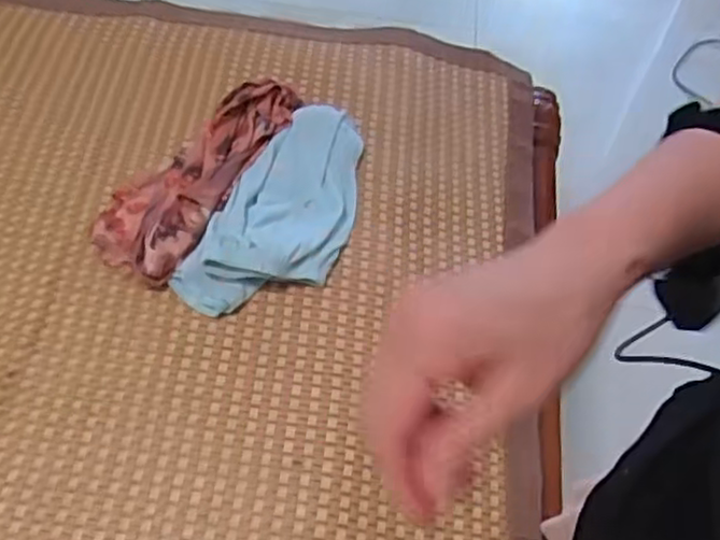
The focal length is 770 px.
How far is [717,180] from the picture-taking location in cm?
34.1

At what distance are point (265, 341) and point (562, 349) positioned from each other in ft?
1.76

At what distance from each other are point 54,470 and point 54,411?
0.187ft

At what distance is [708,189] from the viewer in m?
0.34

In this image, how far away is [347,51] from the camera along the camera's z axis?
1.05 meters

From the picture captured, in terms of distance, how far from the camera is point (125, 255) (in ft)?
2.66

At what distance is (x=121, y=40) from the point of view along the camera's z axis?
3.514 ft

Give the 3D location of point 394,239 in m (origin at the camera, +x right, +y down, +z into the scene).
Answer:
(0.040, -0.035, 0.890)

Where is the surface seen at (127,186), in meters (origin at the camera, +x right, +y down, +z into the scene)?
(-0.258, -0.093, 0.860)

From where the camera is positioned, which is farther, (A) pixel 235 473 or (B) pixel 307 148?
(B) pixel 307 148

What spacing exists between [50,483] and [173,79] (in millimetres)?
625

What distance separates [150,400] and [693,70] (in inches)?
68.10

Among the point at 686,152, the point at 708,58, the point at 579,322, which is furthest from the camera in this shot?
the point at 708,58

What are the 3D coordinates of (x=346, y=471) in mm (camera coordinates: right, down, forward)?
(-13, 186, 714)

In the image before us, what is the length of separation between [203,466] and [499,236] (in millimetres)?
445

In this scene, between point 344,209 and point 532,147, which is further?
point 532,147

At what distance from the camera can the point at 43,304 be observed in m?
0.79

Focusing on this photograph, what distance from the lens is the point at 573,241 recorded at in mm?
308

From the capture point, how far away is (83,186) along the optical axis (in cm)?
86.3

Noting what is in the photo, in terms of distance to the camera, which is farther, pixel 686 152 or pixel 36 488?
pixel 36 488

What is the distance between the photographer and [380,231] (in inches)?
35.04

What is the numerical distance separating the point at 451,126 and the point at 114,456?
1.939ft

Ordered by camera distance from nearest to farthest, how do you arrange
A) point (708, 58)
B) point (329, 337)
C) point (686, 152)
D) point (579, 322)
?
point (579, 322), point (686, 152), point (329, 337), point (708, 58)
